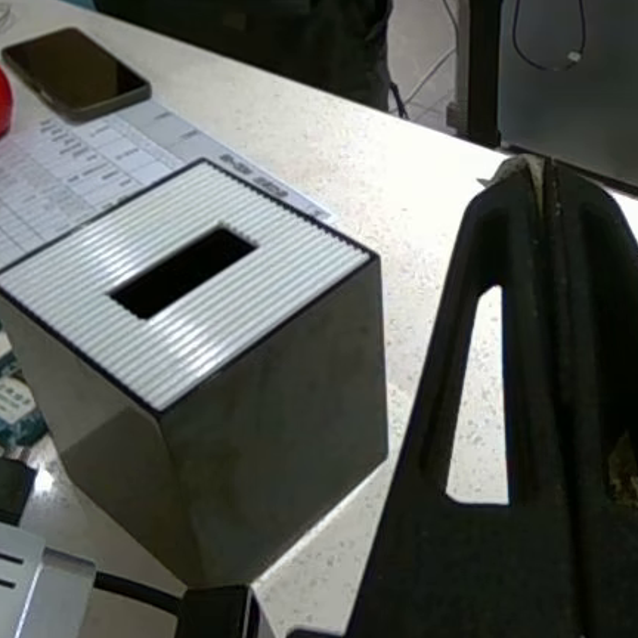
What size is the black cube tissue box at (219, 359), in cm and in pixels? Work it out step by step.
True size ≈ 20.2 cm
Endpoints: (129, 198), (314, 528)
Size in pixels = √((314 - 129)² + (528 - 198)²) = 378 px
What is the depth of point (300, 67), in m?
1.038
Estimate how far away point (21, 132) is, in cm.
85.1
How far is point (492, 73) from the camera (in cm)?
170.6
